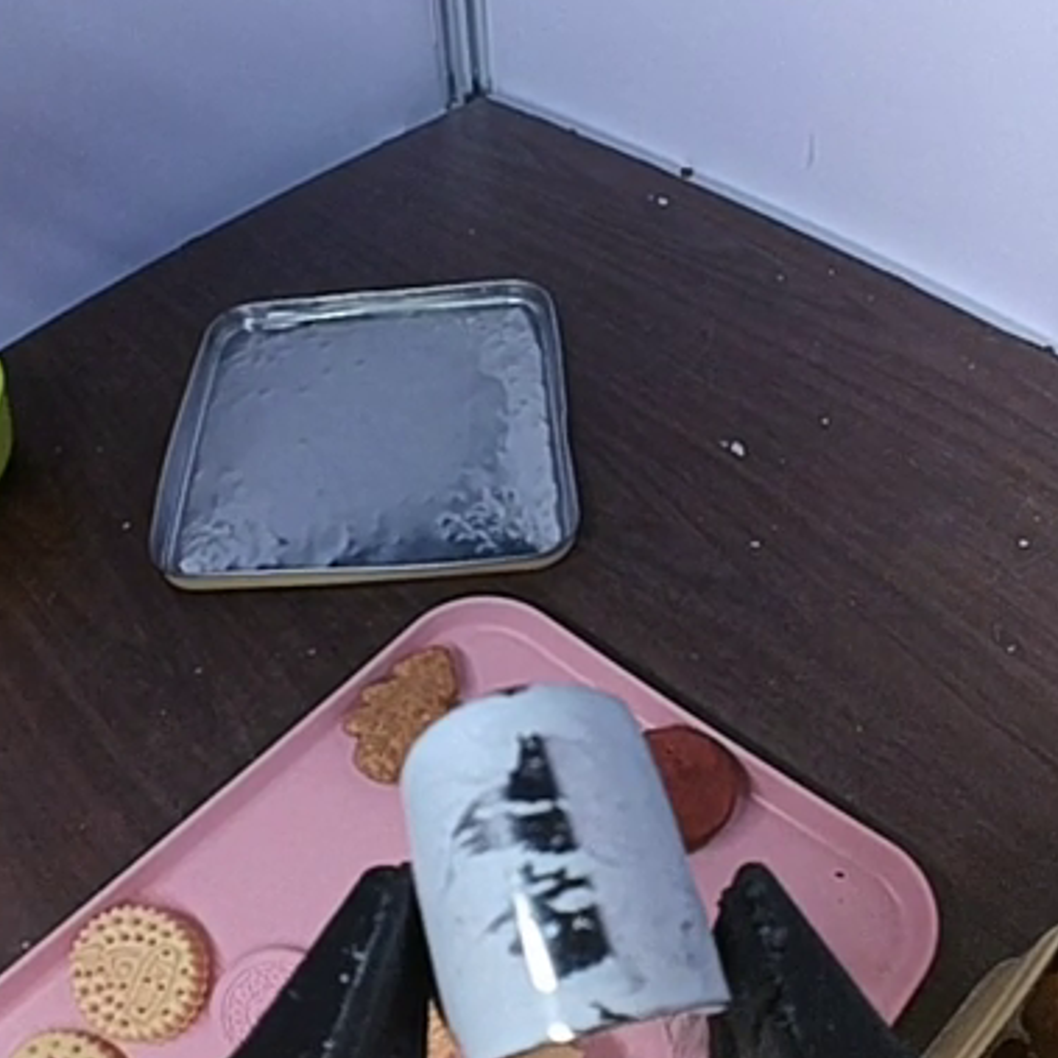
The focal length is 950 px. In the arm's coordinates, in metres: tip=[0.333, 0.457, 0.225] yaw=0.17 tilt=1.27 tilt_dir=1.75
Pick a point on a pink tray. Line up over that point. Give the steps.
Pink tray: at (255, 866)
Where the gripper would land: (567, 908)
Error right in the picture ≈ -0.111 m
Error up in the picture ≈ 0.078 m
Picture right, in the arm's axes = (cos(yaw), sin(yaw)) = (cos(0.17), sin(0.17)) = (0.986, 0.169)
Picture up, in the arm's axes = (-sin(yaw), cos(yaw)) = (-0.169, 0.986)
Move = error right × picture right + error up × picture up = -0.111 × (0.986, 0.169) + 0.078 × (-0.169, 0.986) = (-0.123, 0.058) m
New position = tip + move = (0.333, 0.457) + (-0.123, 0.058) = (0.210, 0.515) m
Length of the move = √((-0.123)² + 0.058²) = 0.136 m
Lined up before moving (within 0.02 m)? 0.136 ≥ 0.02, so no
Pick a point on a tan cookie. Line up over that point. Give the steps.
Tan cookie: at (138, 958)
Where the gripper would land: (567, 908)
Error right in the picture ≈ -0.145 m
Error up in the picture ≈ 0.037 m (measured in the arm's xy plane; from this camera angle, the point appears below the landing spot)
Picture right, in the arm's axes = (cos(yaw), sin(yaw)) = (cos(0.17), sin(0.17)) = (0.986, 0.169)
Picture up, in the arm's axes = (-sin(yaw), cos(yaw)) = (-0.169, 0.986)
Move = error right × picture right + error up × picture up = -0.145 × (0.986, 0.169) + 0.037 × (-0.169, 0.986) = (-0.149, 0.012) m
New position = tip + move = (0.333, 0.457) + (-0.149, 0.012) = (0.184, 0.469) m
Length of the move = √((-0.149)² + 0.012²) = 0.149 m
Lined up before moving (within 0.02 m)? 0.149 ≥ 0.02, so no
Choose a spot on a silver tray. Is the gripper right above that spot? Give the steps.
Silver tray: at (367, 434)
Where the gripper would land: (567, 908)
Error right in the picture ≈ -0.096 m
Error up in the picture ≈ 0.286 m
Picture right, in the arm's axes = (cos(yaw), sin(yaw)) = (cos(0.17), sin(0.17)) = (0.986, 0.169)
Picture up, in the arm's axes = (-sin(yaw), cos(yaw)) = (-0.169, 0.986)
Move = error right × picture right + error up × picture up = -0.096 × (0.986, 0.169) + 0.286 × (-0.169, 0.986) = (-0.143, 0.266) m
New position = tip + move = (0.333, 0.457) + (-0.143, 0.266) = (0.190, 0.723) m
Length of the move = √((-0.143)² + 0.266²) = 0.302 m
Lined up (within 0.02 m)? 0.302 ≥ 0.02, so no
